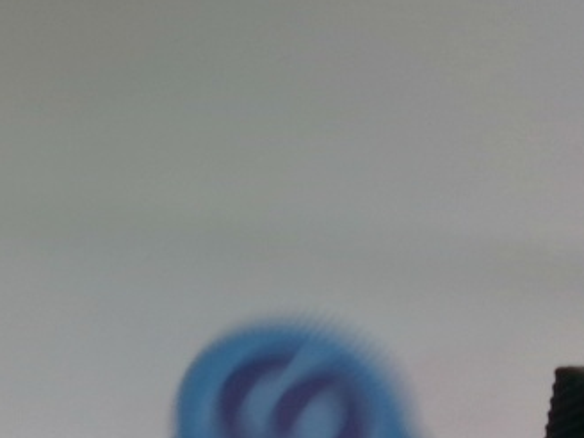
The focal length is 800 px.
Depth-wise, how much farther is the spot at pixel (75, 136) than the spot at pixel (150, 356)? Give it in mm. Format: JSON
=> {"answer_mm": 59}
Of the spot at pixel (575, 326) and the spot at pixel (205, 130), which one is farther from the camera? Format: JSON
=> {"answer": "spot at pixel (205, 130)"}
dist the spot at pixel (575, 326) to the spot at pixel (353, 243)? Give it in mm. Format: JSON
=> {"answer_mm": 79}
Say the depth of the spot at pixel (570, 228). Give it in mm. Format: JSON
=> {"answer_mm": 312}
